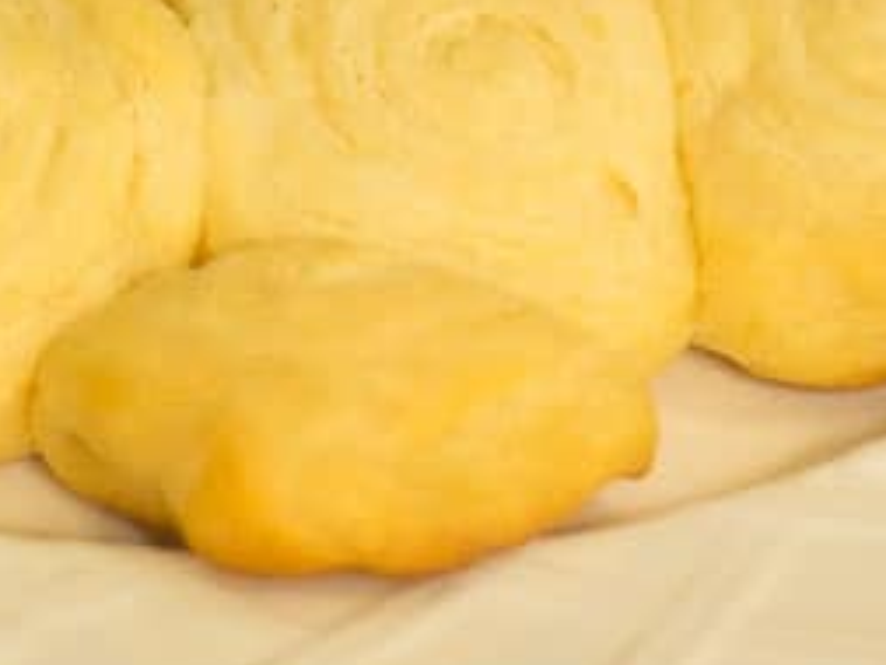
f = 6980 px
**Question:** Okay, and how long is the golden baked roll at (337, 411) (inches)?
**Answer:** 1.9 inches.

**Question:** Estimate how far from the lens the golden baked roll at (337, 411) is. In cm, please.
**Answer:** 52.9 centimeters.

